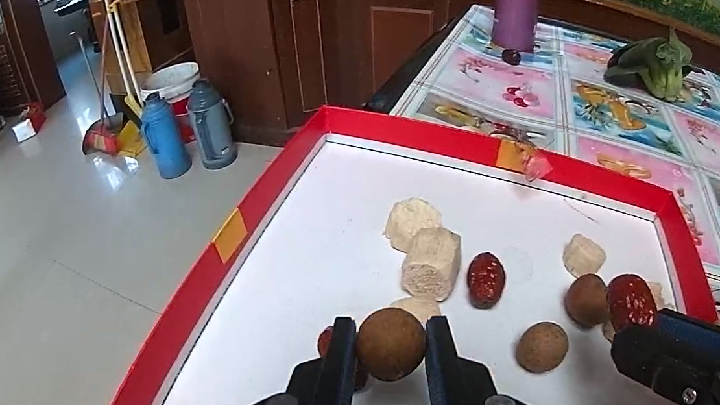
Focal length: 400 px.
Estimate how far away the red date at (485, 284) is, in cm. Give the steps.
Physical span ≈ 2.7 cm
Opposite edges: (485, 252), (485, 308)
Span in the image = 308 − 252 = 56 px
Distance = focal length × physical span ÷ span in the image = 400 × 2.7 ÷ 56 = 19.3 cm
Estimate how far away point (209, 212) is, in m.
1.343
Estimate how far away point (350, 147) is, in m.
0.278
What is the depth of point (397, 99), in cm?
34.3
